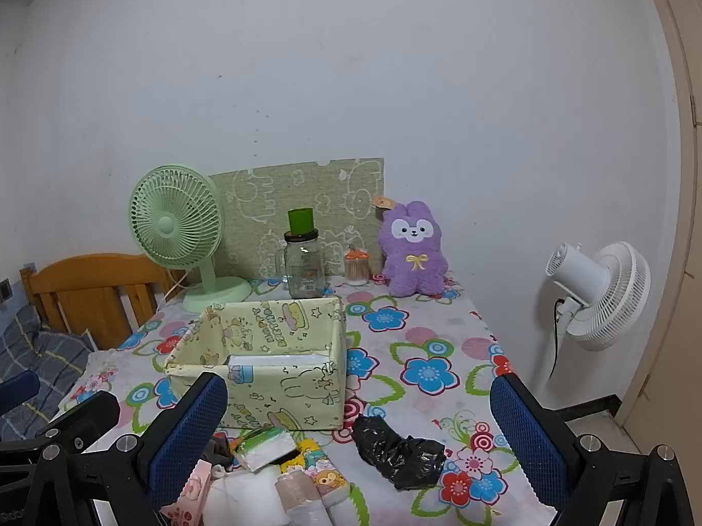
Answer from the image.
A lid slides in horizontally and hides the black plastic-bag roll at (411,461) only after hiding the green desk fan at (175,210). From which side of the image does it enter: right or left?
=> Left
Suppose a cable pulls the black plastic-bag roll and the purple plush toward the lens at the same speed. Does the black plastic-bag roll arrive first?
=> Yes
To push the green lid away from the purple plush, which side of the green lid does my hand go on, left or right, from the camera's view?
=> Right
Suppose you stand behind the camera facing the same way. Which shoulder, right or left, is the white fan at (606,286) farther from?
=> Left
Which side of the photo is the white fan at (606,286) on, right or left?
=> Right
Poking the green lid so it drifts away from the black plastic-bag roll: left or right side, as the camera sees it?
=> Right
